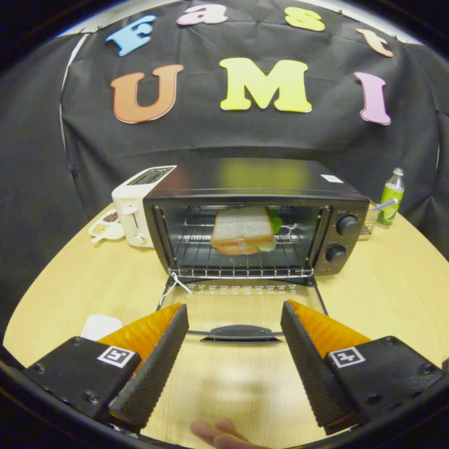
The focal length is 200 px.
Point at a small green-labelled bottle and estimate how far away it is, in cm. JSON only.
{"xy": [394, 186], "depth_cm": 41.3}
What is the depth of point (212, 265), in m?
0.348
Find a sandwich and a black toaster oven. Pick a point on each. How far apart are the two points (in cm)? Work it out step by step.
Sandwich: at (241, 237), depth ≈ 30.6 cm
Black toaster oven: at (313, 204), depth ≈ 25.3 cm
Offset across the image ≈ 10.7 cm
Depth offset = 30.6 − 25.3 = 5.3 cm
Total distance = √(offset across the image² + depth offset²) = √(10.7² + 5.3²) = 11.9 cm
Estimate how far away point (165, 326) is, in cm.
11.0
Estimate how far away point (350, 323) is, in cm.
25.6
